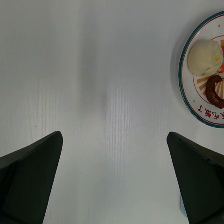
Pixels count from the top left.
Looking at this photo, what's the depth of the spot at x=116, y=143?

31.5 cm

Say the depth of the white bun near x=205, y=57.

27.3 cm

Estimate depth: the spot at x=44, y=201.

11.5 cm

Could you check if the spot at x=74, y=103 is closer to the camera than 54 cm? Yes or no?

yes

